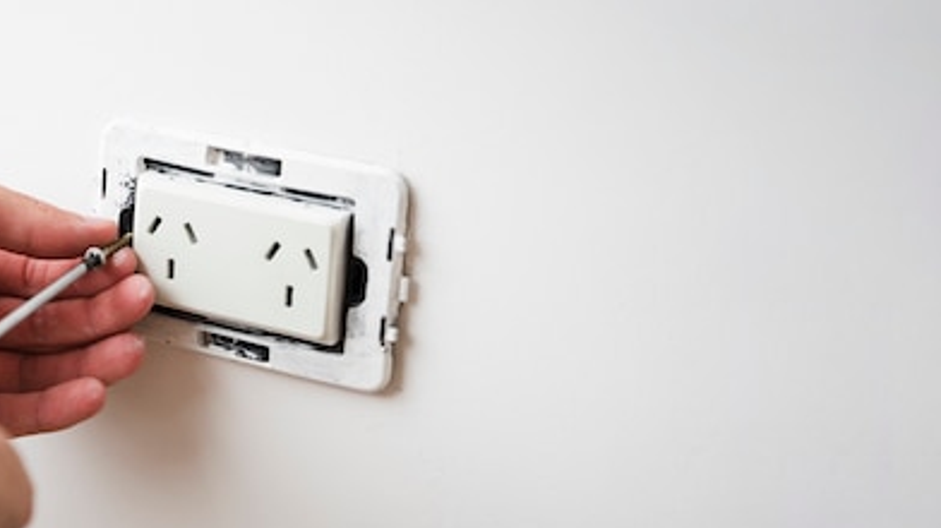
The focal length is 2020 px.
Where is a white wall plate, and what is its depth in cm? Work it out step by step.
Location: (262, 250)
Edge pixels: (102, 164), (399, 325)
Apparent size = √((399 − 102)² + (325 − 164)²) = 338 px
Real size ≈ 12.4 cm
Depth = focal length × real size ÷ apparent size = 2020 × 12.4 ÷ 338 = 74.1 cm
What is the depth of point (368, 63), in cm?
71.3
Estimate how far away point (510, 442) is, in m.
0.738
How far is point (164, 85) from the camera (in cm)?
75.1
